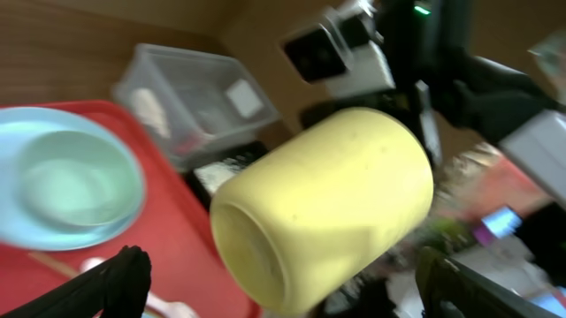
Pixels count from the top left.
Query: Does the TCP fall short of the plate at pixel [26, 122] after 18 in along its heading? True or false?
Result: False
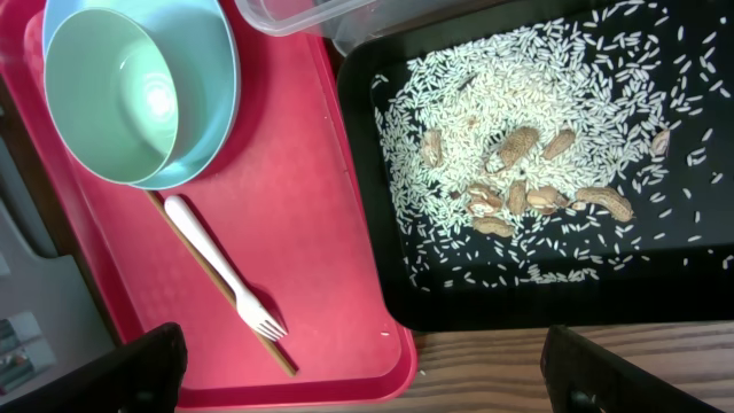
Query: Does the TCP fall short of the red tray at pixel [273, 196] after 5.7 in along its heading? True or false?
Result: True
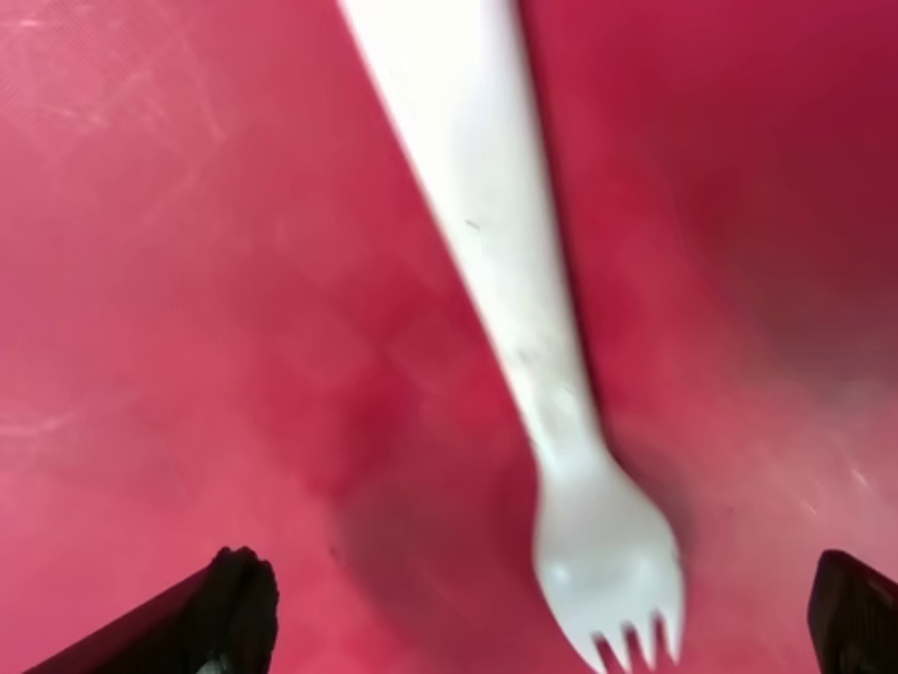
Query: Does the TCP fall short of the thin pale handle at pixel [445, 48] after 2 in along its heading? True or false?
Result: False
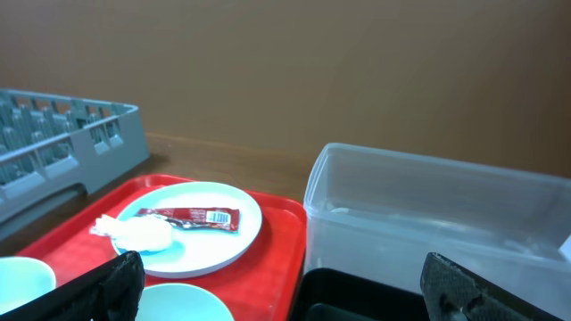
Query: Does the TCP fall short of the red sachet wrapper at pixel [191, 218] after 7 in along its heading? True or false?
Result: True
